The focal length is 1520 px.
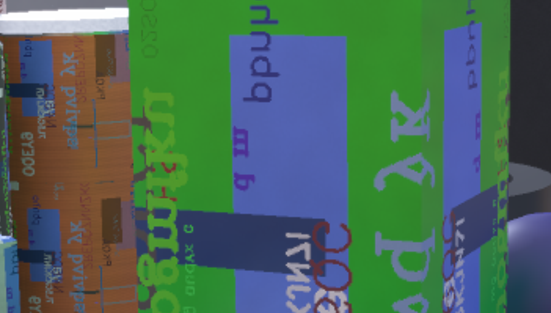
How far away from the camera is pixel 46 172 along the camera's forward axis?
49.8 centimetres

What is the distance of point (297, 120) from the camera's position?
1.079 ft

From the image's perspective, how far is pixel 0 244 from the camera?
0.36 meters

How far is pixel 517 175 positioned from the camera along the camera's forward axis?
0.55m

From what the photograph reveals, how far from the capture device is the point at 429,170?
324 millimetres
